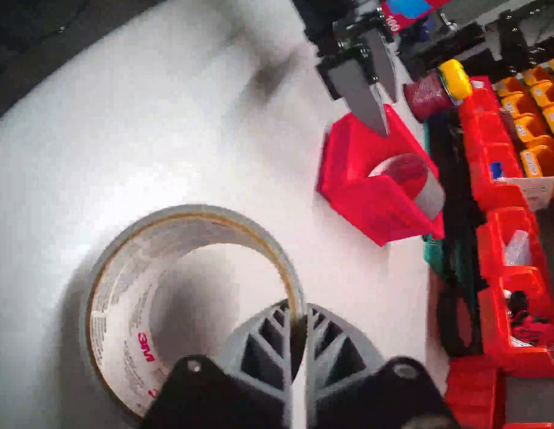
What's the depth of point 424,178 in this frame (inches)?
~12.3 in
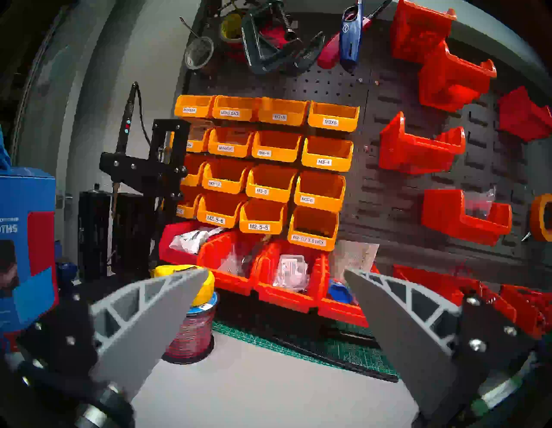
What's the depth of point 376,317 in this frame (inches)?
~3.2 in
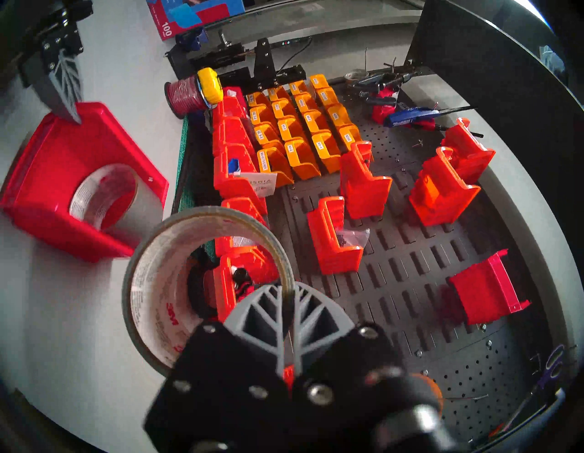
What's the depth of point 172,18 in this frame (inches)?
~18.0 in
